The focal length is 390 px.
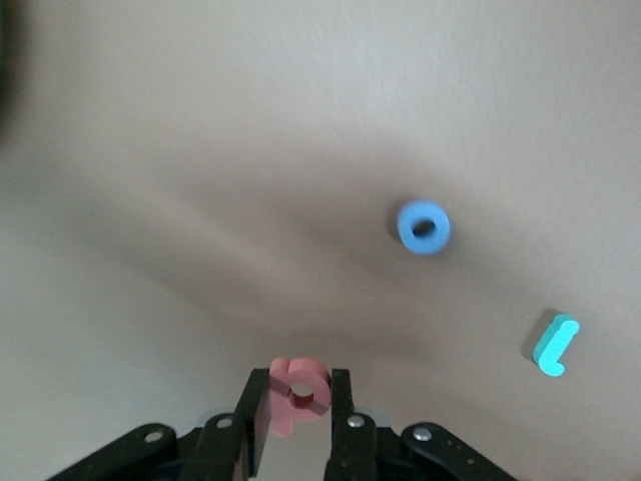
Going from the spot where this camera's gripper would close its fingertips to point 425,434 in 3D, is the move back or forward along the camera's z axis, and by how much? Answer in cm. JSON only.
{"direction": "back", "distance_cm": 5.7}

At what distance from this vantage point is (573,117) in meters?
0.177

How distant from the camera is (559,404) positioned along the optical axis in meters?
0.221

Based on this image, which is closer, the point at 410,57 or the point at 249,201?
the point at 410,57

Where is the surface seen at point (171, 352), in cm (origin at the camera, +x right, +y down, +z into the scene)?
(-9.3, 6.6, 23.7)

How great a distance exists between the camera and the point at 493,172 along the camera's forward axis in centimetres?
18.8

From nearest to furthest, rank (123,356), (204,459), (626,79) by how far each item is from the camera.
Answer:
(204,459)
(626,79)
(123,356)

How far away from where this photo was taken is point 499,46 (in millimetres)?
172

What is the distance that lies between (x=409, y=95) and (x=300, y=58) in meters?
0.054

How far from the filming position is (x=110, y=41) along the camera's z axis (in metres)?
0.188

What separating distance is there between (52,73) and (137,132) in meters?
0.050

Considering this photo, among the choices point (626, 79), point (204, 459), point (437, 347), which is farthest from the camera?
point (437, 347)

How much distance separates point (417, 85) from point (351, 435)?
150mm

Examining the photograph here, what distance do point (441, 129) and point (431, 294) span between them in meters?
0.085

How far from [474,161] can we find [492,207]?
25mm

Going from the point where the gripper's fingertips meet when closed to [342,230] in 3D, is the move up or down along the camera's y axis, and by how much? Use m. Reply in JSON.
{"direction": "up", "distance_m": 0.069}

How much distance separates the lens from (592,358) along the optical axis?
21.0 centimetres

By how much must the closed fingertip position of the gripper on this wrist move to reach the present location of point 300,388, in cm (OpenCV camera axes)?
(0.1, -0.1, 0.2)

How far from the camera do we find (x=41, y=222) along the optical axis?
22.1 centimetres

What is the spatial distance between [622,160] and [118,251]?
0.866 feet

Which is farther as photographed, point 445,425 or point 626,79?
point 445,425

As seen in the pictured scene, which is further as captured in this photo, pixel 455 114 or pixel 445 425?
pixel 445 425

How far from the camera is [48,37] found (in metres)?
0.190

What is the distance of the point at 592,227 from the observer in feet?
0.624

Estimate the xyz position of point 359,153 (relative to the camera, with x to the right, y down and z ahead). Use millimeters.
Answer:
(17, -45, 192)

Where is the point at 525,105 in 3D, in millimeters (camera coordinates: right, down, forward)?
(93, -64, 178)

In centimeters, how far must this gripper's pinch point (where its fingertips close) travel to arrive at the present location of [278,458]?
12.0
